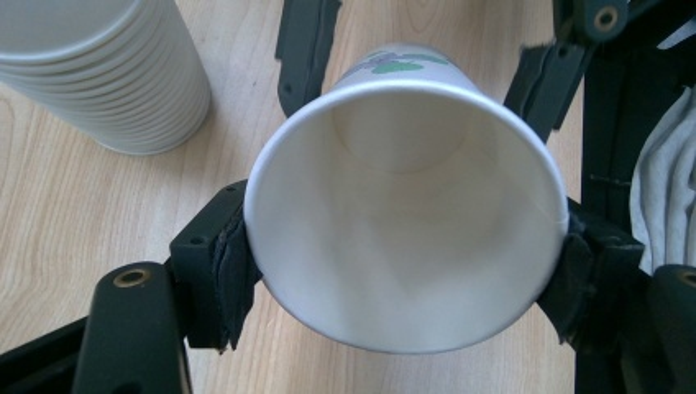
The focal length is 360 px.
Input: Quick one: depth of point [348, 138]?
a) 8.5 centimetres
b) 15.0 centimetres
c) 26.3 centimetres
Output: b)
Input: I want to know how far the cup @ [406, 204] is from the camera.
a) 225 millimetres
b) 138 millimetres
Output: b)
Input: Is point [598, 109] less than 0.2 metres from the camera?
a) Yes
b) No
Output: b)
